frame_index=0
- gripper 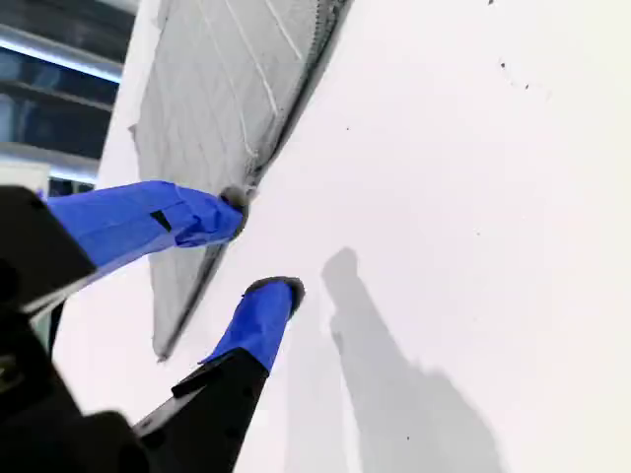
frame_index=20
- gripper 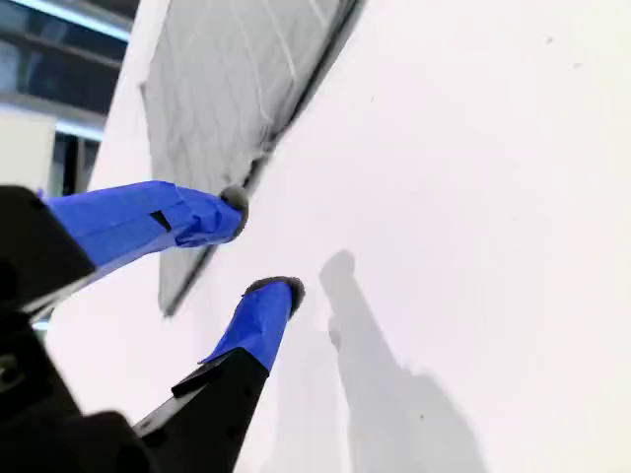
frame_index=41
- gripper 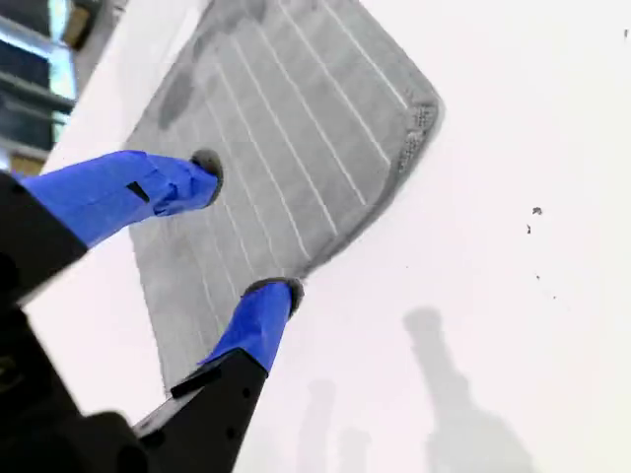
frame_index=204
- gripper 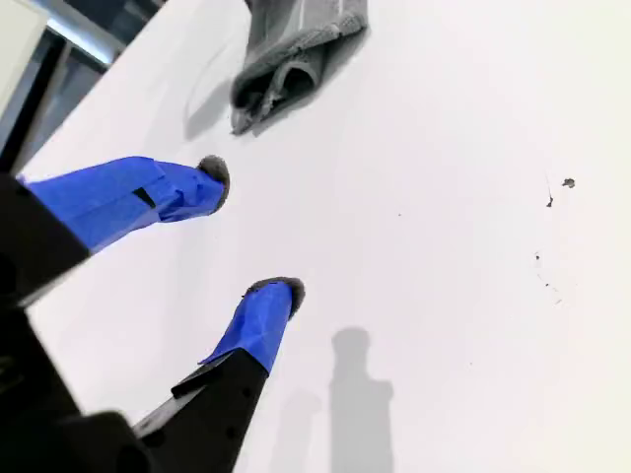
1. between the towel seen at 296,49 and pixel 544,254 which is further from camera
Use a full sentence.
Looking at the towel seen at 296,49 and pixel 544,254, the one further back is the towel seen at 296,49.
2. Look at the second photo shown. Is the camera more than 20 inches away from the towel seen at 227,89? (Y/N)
N
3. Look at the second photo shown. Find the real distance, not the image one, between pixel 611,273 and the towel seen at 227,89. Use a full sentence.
The distance separating pixel 611,273 and the towel seen at 227,89 is roughly 8.0 inches.
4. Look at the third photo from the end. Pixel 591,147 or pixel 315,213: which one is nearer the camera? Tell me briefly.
Depth-wise, of pixel 591,147 and pixel 315,213, the nearer is pixel 591,147.
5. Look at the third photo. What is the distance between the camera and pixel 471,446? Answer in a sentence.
The distance between the camera and pixel 471,446 comes out to 7.1 inches.
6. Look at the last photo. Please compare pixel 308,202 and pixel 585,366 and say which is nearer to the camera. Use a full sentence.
The nearer to the camera, of pixel 308,202 and pixel 585,366, is pixel 585,366.
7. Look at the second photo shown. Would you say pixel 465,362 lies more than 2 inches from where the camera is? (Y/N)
Y
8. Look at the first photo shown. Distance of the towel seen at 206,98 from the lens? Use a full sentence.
From where the picture was taken, the towel seen at 206,98 is about 10.1 inches away.
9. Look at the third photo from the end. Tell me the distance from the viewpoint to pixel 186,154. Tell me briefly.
The camera depth at pixel 186,154 is 11.0 inches.
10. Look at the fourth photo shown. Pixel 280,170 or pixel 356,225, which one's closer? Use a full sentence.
When pixel 356,225 and pixel 280,170 are compared by distance to the camera, the closer is pixel 356,225.
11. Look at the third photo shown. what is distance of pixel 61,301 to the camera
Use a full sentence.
Seen from the camera, pixel 61,301 lies at a depth of 18.0 inches.
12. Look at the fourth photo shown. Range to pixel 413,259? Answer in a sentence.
The distance between the camera and pixel 413,259 comes out to 6.8 inches.
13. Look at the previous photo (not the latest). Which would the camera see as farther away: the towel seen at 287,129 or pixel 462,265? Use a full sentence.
Comparing pixel 462,265 and the towel seen at 287,129, the more distant object is the towel seen at 287,129.
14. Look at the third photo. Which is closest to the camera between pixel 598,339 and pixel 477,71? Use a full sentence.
Looking at pixel 598,339 and pixel 477,71, what sits nearer the lens is pixel 598,339.
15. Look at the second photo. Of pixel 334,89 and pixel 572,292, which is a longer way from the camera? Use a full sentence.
Of pixel 334,89 and pixel 572,292, the one farther from the camera is pixel 334,89.
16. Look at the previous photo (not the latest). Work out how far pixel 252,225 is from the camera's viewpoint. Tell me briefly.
The camera is separated from pixel 252,225 by 11.0 inches.
